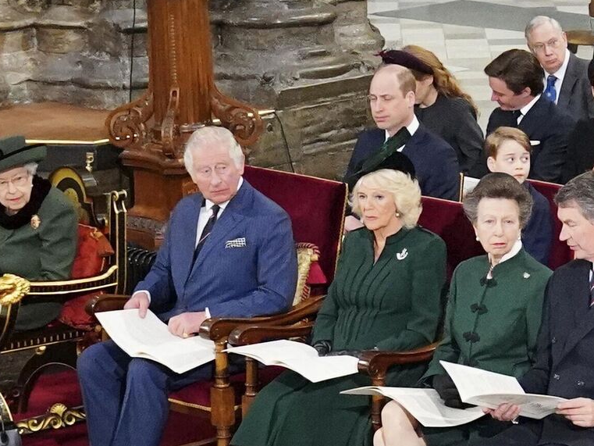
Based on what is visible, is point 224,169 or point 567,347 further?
point 224,169

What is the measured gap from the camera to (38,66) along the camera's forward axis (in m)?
9.02

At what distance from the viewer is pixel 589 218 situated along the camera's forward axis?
4.96 metres

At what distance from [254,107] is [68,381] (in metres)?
1.56

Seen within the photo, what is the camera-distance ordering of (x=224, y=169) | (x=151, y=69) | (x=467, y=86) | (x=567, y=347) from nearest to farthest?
(x=567, y=347), (x=224, y=169), (x=151, y=69), (x=467, y=86)

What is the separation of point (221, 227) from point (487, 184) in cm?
113

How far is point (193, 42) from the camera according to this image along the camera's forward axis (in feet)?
24.0

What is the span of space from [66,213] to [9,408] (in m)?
0.85

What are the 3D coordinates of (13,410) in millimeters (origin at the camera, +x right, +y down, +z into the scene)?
(-1028, 680, 6871)

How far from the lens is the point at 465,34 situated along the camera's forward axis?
1399 centimetres

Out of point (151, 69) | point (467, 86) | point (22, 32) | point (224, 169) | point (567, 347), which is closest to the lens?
point (567, 347)

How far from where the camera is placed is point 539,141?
7351 millimetres

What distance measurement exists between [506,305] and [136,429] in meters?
1.24

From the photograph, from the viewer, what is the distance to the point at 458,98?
7.50 meters

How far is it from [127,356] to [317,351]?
0.70 m

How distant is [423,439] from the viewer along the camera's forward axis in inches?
204

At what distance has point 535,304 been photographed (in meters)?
5.18

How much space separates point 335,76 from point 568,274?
391cm

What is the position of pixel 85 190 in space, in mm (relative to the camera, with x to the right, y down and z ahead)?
(-786, -122, 7036)

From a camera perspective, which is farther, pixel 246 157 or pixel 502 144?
pixel 246 157

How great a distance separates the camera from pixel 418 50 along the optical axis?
753cm

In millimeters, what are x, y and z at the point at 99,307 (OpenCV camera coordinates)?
(-640, 273, 6131)

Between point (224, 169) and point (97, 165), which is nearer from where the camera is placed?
point (224, 169)
